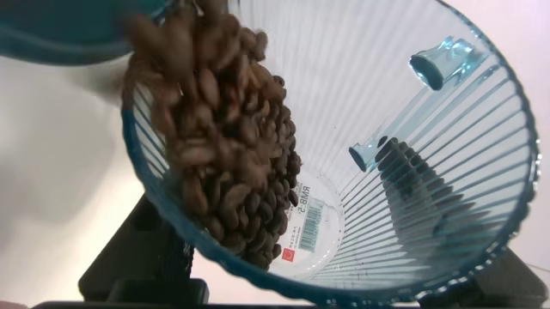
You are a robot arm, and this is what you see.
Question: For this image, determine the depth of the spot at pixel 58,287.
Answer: Estimated at 22.0 cm.

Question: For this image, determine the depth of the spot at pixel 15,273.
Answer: Estimated at 17.2 cm.

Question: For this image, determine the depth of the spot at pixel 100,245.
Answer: Estimated at 26.6 cm.

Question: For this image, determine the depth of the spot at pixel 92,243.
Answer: Estimated at 25.1 cm.

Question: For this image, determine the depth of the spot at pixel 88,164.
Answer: Estimated at 21.0 cm.

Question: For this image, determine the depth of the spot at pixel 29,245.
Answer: Estimated at 17.7 cm.

